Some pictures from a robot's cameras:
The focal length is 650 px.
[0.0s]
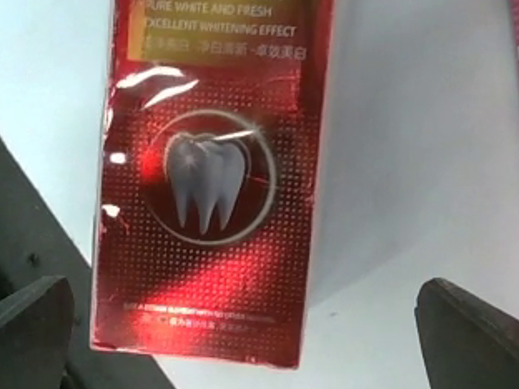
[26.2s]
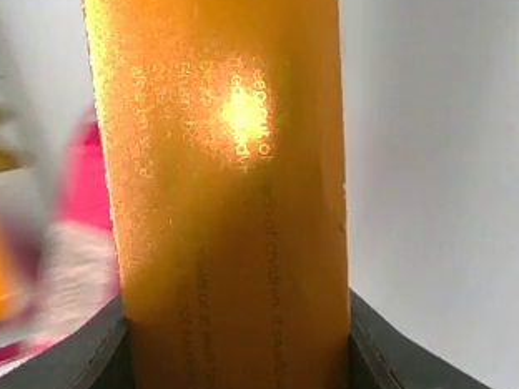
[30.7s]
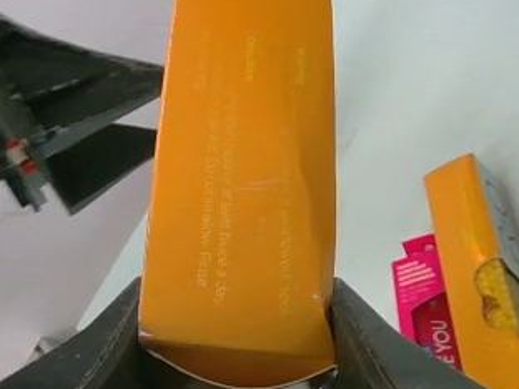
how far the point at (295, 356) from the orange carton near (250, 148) ~0.045 meters
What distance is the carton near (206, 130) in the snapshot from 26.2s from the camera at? ~0.103 meters
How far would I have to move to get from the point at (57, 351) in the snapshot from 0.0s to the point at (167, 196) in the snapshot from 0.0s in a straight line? ~0.049 meters
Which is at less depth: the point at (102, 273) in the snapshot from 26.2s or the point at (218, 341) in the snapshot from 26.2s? the point at (218, 341) in the snapshot from 26.2s
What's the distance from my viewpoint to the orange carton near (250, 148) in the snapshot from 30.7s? ~0.140 meters
